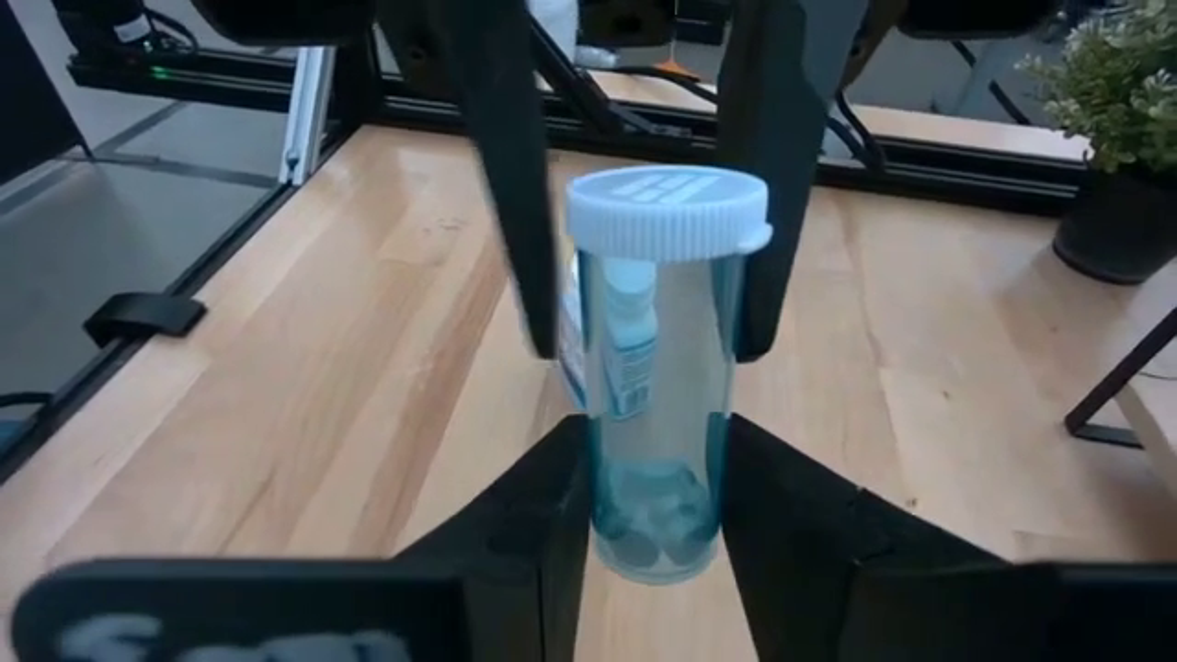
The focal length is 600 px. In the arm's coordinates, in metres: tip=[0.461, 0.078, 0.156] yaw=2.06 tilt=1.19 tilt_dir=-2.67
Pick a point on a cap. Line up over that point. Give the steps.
Cap: at (664, 208)
Going straight down, the gripper lands at: (647, 433)
Error right in the picture ≈ -0.004 m
Error up in the picture ≈ -0.008 m, ignoring height (the point only appears above the landing spot because of the viewpoint)
Picture right, in the arm's axes = (cos(yaw), sin(yaw)) = (cos(2.06), sin(2.06)) = (-0.470, 0.883)
Picture up, in the arm's axes = (-sin(yaw), cos(yaw)) = (-0.883, -0.470)
Move = error right × picture right + error up × picture up = -0.004 × (-0.470, 0.883) + (-0.008) × (-0.883, -0.470) = (0.009, 0.000) m
New position = tip + move = (0.461, 0.078) + (0.009, 0.000) = (0.470, 0.078) m
Length of the move = √(0.009² + 0.000²) = 0.009 m
Lined up before moving (within 0.02 m)? 0.009 < 0.02, so yes
